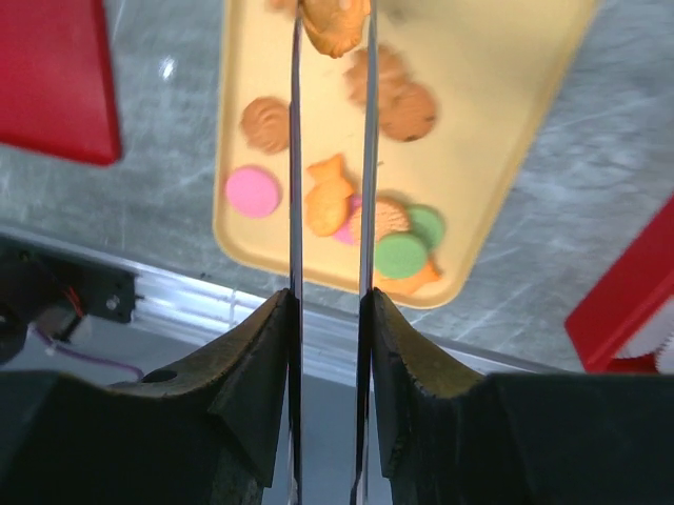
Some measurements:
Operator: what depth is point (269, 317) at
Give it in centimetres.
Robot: 11.6
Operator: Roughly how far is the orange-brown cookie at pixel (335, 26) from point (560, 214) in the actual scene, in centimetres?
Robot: 23.1
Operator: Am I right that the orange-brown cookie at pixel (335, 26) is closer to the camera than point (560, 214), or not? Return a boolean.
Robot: True
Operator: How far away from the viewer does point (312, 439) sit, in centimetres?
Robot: 51.6
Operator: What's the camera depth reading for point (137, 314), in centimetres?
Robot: 44.2
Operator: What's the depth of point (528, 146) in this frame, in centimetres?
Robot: 28.7
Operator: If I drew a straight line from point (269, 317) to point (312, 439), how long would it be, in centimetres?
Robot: 45.5
